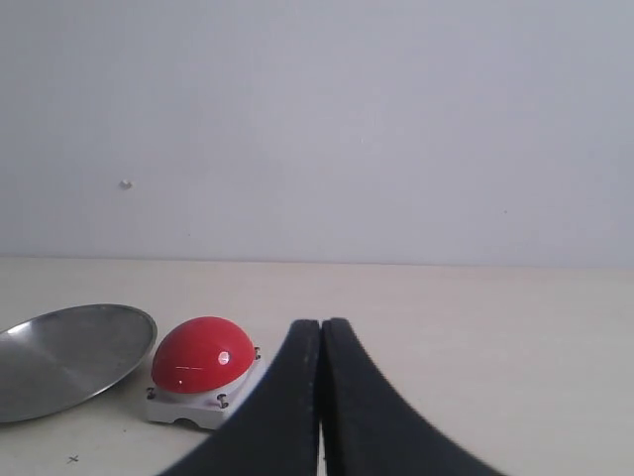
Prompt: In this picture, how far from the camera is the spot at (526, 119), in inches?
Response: 24.1 inches

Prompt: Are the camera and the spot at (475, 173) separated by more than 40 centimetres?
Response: yes

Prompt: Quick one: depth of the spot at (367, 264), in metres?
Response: 0.721 metres

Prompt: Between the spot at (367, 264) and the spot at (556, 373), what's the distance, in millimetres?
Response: 307 millimetres

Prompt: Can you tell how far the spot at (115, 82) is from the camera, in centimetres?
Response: 68.9 centimetres

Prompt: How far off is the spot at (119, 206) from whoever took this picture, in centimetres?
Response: 76.4 centimetres

